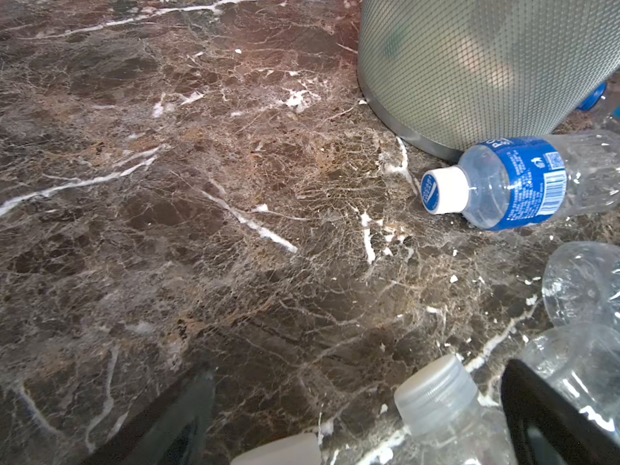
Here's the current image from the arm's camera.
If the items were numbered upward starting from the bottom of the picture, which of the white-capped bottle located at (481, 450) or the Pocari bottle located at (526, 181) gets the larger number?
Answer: the Pocari bottle
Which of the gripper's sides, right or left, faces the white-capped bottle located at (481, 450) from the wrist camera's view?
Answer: right
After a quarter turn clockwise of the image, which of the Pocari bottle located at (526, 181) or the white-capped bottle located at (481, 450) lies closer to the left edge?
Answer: the white-capped bottle
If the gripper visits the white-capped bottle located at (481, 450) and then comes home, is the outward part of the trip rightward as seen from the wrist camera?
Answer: yes
